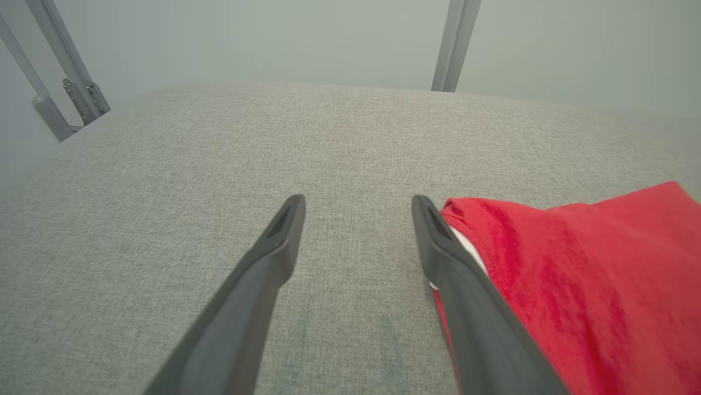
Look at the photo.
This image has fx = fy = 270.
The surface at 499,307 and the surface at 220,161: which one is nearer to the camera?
The surface at 499,307

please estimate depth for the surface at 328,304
15.6 centimetres

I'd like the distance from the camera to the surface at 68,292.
15.3 centimetres

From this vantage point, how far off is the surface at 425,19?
62.5 centimetres

